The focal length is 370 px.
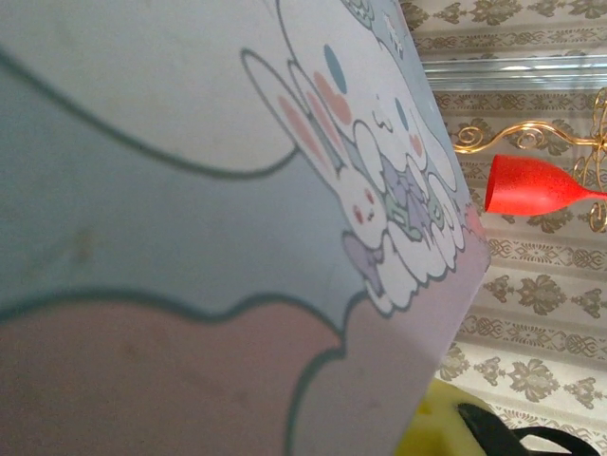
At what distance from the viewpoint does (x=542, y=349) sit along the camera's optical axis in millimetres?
607

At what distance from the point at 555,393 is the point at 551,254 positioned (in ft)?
0.743

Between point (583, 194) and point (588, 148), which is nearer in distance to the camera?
point (583, 194)

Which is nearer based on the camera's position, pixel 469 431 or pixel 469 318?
pixel 469 431

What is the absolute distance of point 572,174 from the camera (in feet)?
2.099

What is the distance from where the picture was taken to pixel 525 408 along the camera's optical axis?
1.963ft

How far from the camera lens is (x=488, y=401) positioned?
61.6 cm

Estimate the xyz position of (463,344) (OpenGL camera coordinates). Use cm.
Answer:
(27.5, -20.3, -64.4)

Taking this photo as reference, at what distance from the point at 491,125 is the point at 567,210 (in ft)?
0.666

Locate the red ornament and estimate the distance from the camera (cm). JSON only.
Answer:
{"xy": [536, 186], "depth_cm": 47.5}

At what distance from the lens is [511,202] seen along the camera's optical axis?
49.2cm

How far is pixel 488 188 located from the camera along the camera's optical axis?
20.82 inches

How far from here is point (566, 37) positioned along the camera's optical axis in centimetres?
60.4

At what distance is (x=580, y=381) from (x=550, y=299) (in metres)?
0.131

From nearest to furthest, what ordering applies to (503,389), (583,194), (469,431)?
(469,431), (583,194), (503,389)

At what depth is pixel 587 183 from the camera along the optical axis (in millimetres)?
629

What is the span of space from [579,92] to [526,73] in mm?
98

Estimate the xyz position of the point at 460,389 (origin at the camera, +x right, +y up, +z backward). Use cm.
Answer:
(26.5, -27.6, -63.3)
